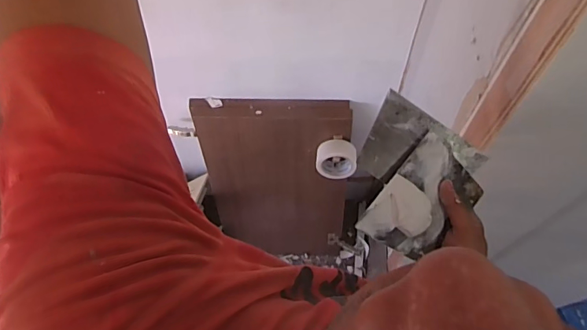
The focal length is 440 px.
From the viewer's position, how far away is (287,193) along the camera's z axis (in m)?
1.30

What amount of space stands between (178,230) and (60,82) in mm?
100

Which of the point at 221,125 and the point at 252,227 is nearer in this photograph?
the point at 221,125

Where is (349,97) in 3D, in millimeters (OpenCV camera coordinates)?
(132, -160, 1045)

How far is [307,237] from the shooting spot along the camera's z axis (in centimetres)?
145.8

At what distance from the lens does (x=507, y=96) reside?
498mm

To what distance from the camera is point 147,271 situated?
21.5 centimetres

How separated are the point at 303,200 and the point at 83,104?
1.12 meters

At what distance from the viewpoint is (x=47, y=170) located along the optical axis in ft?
0.70

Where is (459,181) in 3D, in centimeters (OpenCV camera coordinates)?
(19.5, 2.0, 51.9)

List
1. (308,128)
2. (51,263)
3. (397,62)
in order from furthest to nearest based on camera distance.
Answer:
(308,128) > (397,62) > (51,263)

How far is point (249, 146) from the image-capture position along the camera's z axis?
1140 millimetres

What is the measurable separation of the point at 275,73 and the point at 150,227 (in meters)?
0.80

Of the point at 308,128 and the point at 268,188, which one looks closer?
the point at 308,128

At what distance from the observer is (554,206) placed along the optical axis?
770 millimetres

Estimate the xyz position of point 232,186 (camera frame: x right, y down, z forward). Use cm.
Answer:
(-17.7, 6.4, 127.3)

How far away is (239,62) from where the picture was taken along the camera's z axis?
38.23 inches

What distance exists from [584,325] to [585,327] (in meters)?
0.03

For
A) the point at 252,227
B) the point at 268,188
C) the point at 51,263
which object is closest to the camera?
the point at 51,263

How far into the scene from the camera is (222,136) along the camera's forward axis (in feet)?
3.69

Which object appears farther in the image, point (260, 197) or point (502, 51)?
point (260, 197)

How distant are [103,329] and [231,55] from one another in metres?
0.83

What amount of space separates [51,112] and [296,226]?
1229 millimetres
